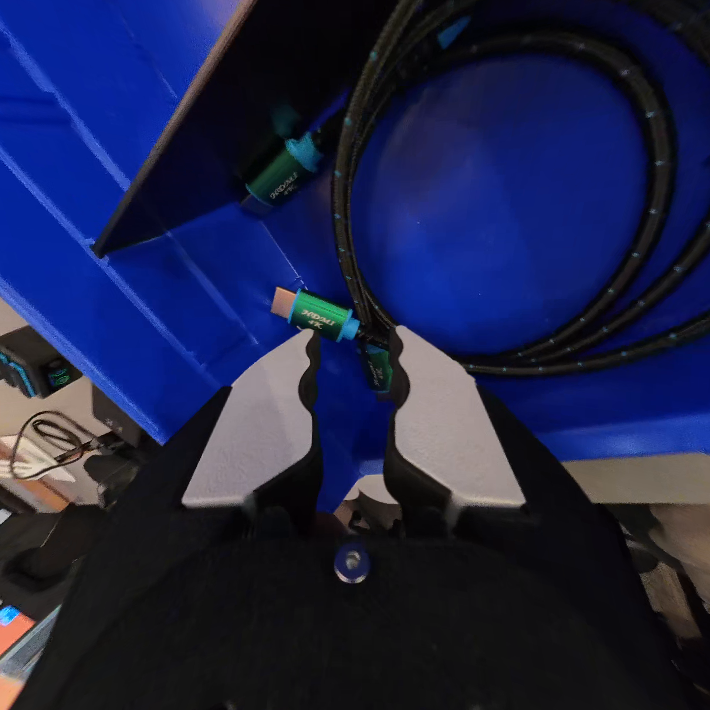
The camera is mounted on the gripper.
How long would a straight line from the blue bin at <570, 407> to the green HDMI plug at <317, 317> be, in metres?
~0.108 metres
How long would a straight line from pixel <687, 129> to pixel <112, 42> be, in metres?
~0.206 metres
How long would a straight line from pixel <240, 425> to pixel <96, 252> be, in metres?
~0.076 metres
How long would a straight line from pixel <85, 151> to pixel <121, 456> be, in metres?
~0.491 metres
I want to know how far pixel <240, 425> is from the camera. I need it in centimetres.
~7.9 centimetres
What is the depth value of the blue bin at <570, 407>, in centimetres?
~11.2 centimetres
